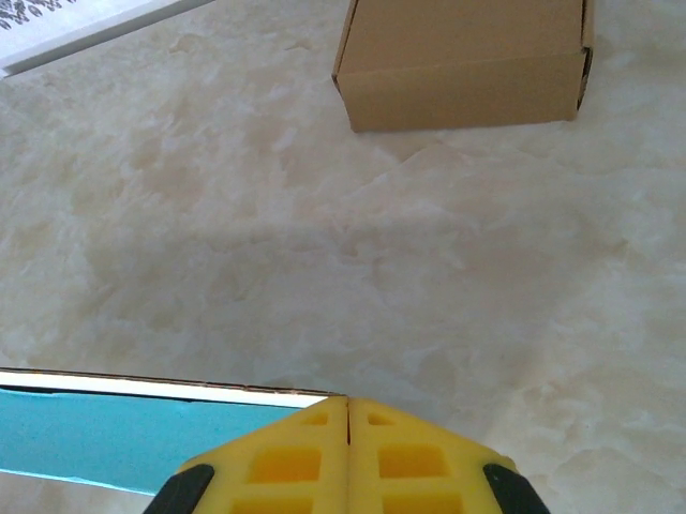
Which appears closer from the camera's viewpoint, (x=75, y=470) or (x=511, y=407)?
(x=75, y=470)

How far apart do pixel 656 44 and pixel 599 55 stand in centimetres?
3.1

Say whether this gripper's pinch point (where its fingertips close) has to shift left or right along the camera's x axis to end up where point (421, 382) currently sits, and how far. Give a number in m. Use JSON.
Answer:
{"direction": "right", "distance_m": 0.043}

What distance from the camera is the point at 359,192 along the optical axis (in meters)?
0.298

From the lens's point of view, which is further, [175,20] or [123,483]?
[175,20]

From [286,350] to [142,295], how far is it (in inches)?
5.66

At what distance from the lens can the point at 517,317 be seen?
23.0 cm

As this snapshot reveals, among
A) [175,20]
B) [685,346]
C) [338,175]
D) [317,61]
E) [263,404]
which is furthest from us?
[175,20]

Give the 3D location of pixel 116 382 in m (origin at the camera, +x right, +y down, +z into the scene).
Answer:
(-0.066, 0.035, 0.122)

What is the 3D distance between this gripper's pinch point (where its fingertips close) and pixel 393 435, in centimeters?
2.2

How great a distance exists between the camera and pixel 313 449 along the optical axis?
0.070m

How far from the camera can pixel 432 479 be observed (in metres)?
0.060

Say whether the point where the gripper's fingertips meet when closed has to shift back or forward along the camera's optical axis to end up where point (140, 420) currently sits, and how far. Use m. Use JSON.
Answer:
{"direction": "forward", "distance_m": 0.029}

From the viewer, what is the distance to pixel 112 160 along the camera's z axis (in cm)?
42.2

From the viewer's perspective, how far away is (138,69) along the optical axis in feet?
1.542

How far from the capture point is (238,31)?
428 mm

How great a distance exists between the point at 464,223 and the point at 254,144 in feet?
0.632

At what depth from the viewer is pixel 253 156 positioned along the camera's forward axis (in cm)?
35.0

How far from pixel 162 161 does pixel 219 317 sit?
0.180 meters

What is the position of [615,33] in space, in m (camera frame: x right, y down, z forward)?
(0.179, -0.150, 0.274)

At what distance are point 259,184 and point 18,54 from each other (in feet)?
1.706

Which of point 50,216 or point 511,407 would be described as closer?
point 511,407

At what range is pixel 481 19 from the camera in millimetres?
250

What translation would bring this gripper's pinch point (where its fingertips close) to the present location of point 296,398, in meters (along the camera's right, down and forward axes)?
(-0.013, 0.000, 0.014)

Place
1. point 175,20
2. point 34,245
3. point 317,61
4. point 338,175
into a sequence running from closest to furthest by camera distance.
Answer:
point 338,175
point 317,61
point 34,245
point 175,20

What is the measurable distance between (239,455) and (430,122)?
0.269 m

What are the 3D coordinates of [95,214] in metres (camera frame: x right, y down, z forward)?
(-0.235, -0.045, 0.398)
